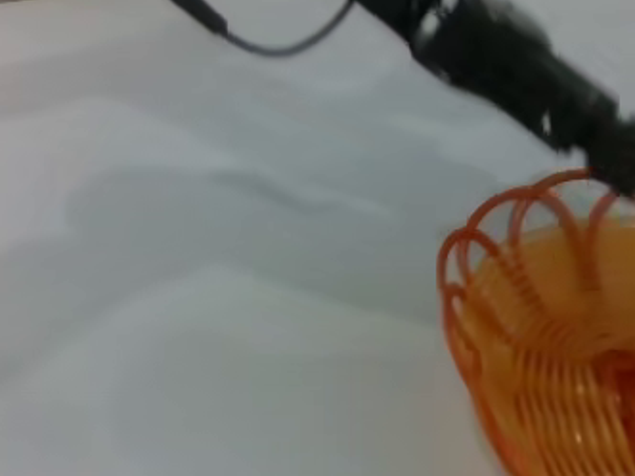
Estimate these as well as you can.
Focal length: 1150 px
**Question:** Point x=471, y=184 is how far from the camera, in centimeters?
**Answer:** It's about 48.9 centimeters away.

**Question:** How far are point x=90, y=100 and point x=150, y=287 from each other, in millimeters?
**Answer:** The distance is about 179 millimeters.

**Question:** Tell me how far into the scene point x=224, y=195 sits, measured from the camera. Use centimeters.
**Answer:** Looks like 49.3 centimeters.

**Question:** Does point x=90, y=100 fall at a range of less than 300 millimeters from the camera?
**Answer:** No

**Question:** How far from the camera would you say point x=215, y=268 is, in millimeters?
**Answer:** Roughly 445 millimeters from the viewpoint.

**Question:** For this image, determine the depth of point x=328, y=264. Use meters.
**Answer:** 0.444 meters.

